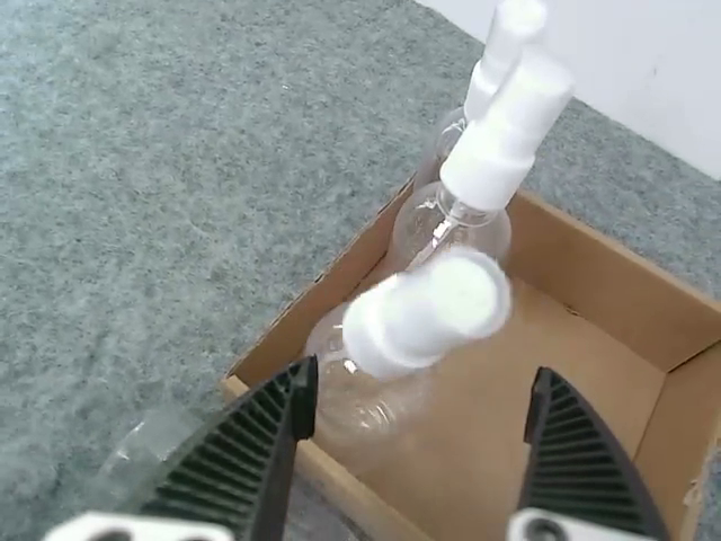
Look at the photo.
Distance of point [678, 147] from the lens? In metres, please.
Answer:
0.365 m
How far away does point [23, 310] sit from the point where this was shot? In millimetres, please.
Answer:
250 mm
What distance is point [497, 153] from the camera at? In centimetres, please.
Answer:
16.5 cm
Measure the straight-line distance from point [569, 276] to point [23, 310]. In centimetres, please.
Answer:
27.9 cm
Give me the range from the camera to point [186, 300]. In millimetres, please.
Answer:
266 mm
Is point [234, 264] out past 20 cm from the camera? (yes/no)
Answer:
Yes
